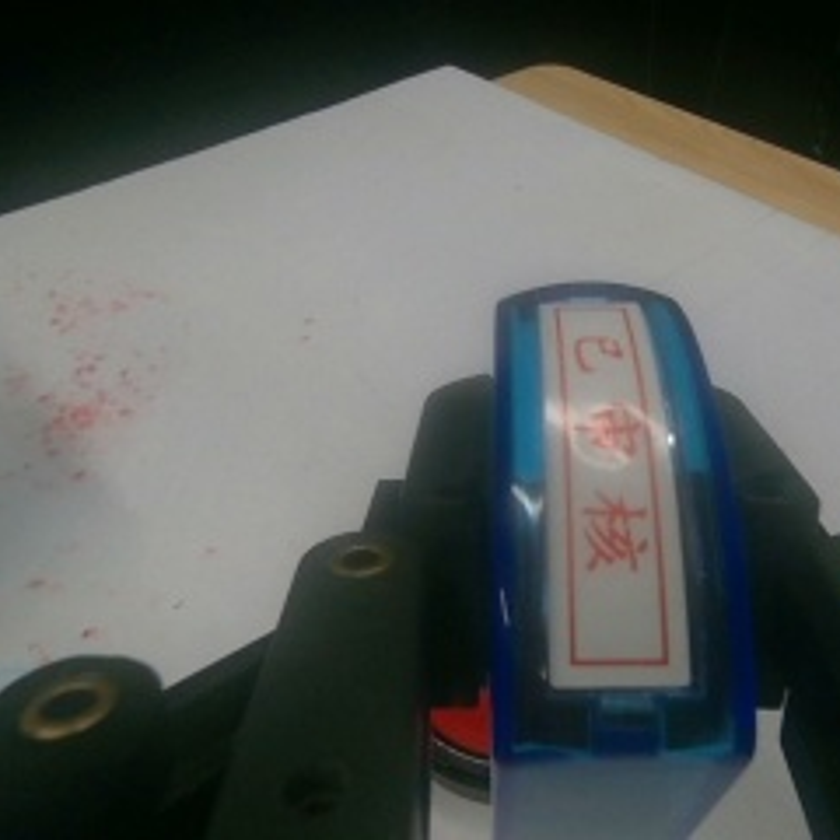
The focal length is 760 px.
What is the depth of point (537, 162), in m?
0.433
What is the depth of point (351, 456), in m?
0.274
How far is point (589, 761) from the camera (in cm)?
7.2
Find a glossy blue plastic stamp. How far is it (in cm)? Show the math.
Pixel: (624, 684)
Endpoints: (495, 563), (744, 557)
Size in pixels = √((744 − 495)² + (563 − 557)²) = 249 px
True size ≈ 2.5 cm
Depth = focal length × true size / size in pixels = 760 × 2.5 / 249 = 7.6 cm
